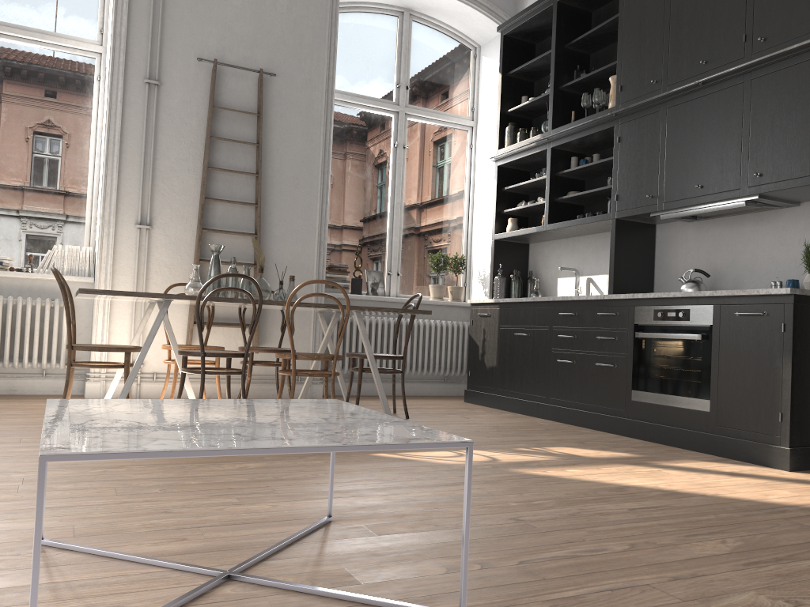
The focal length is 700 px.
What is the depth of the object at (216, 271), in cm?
485.9
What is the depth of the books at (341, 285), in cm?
663.0
